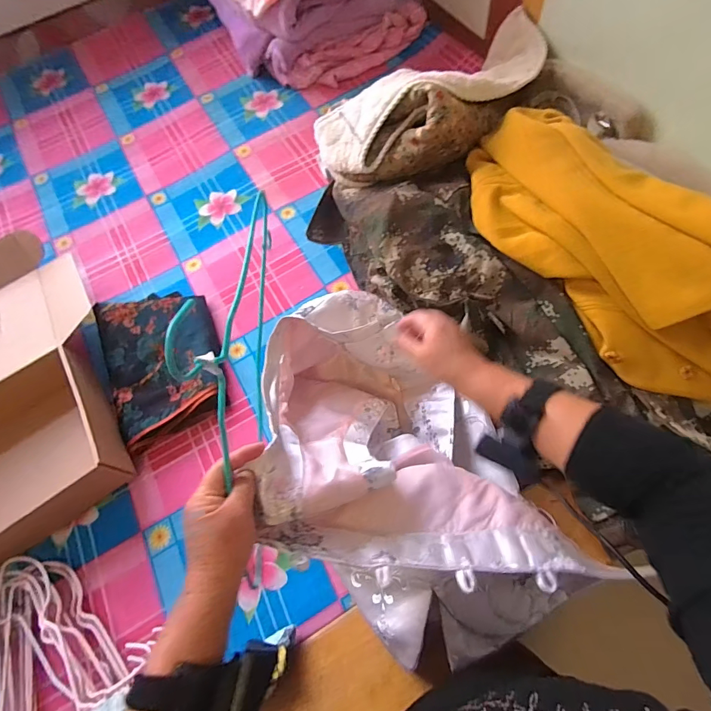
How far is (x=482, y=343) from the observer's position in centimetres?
63.0

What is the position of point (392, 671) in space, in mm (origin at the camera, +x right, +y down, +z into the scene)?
(50, 410, 522)

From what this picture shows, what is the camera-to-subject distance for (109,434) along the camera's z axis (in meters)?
0.718

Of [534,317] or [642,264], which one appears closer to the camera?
[642,264]

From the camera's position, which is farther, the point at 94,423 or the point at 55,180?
the point at 55,180

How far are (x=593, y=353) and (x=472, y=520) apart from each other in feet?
1.062

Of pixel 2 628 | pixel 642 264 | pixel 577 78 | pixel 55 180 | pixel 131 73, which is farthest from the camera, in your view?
pixel 131 73

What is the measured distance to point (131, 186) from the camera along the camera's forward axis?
3.480 feet

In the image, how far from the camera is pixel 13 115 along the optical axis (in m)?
1.252

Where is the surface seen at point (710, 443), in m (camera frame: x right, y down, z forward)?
(0.481, 0.119, 0.516)

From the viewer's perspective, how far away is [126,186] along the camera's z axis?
3.485 ft

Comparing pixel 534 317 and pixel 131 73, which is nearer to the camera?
pixel 534 317

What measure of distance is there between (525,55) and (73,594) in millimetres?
1241

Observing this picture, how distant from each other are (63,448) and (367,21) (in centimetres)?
119.2

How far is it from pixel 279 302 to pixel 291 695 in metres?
0.630

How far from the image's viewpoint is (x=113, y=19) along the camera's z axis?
1.298 metres

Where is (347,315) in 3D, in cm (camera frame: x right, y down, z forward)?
(-0.8, -6.0, 63.2)

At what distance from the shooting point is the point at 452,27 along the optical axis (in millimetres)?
1036

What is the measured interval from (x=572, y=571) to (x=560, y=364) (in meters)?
0.310

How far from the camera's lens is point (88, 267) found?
0.964 metres

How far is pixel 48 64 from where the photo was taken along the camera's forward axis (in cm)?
128.0

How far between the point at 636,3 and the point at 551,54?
188mm

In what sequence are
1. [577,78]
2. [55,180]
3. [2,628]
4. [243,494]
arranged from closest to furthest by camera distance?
1. [243,494]
2. [2,628]
3. [577,78]
4. [55,180]
